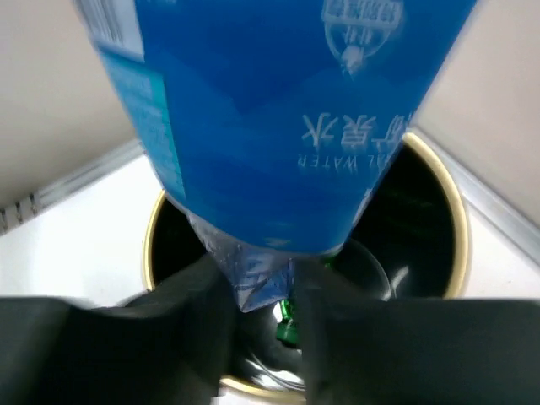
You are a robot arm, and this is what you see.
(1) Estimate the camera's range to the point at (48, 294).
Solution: The camera sees the point at (48, 294) at a depth of 52.6 centimetres.
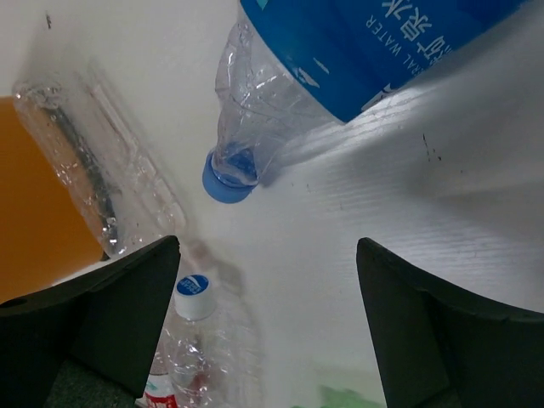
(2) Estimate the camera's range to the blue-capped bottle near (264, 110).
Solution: The camera sees the blue-capped bottle near (264, 110) at a depth of 14.0 centimetres.
